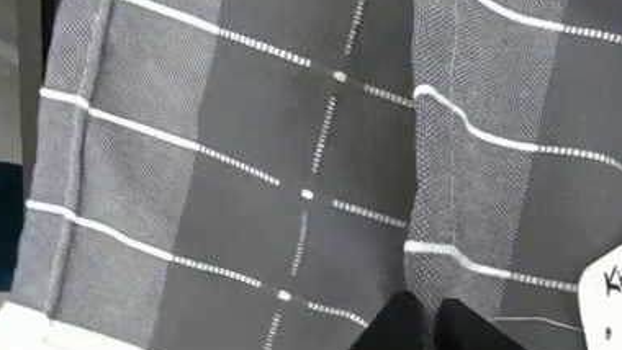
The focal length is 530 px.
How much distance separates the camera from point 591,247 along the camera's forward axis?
0.442 ft

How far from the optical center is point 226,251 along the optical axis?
0.154 meters

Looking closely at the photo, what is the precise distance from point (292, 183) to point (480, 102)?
55 mm

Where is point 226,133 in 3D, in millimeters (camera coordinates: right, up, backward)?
(-22, 11, -150)

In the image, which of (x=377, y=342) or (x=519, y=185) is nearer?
(x=377, y=342)

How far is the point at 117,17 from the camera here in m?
0.147

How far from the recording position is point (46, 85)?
0.151 meters

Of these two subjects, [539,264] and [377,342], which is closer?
[377,342]

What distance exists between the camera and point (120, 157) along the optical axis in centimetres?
15.4

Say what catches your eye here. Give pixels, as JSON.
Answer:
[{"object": "towel", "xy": [414, 264]}]

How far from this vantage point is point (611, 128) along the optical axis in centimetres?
13.4

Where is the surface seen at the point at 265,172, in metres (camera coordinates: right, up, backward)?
(-0.012, 0.000, -0.151)

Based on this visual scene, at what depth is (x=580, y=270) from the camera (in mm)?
135

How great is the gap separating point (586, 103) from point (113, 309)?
5.71 inches

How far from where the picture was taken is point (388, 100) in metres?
0.144

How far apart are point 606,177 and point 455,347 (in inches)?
3.28

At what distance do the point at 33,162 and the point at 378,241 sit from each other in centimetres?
9.6
